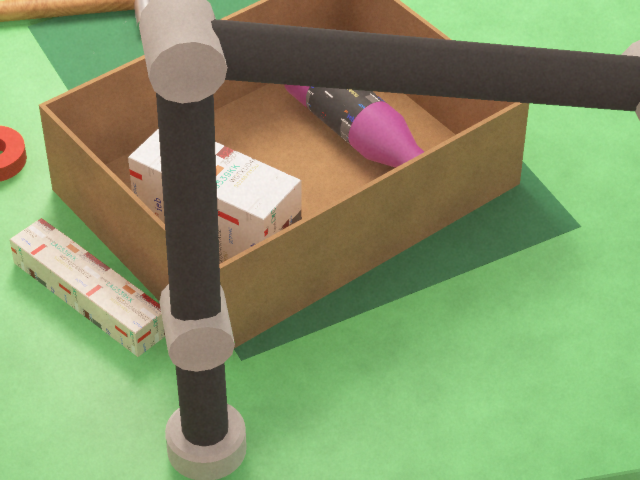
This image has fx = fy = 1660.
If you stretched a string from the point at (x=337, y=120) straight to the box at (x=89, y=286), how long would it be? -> roughly 1 ft
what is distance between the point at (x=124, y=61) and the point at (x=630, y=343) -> roughly 2 ft
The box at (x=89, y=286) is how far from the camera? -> roughly 5 ft
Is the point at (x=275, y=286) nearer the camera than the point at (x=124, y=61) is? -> yes
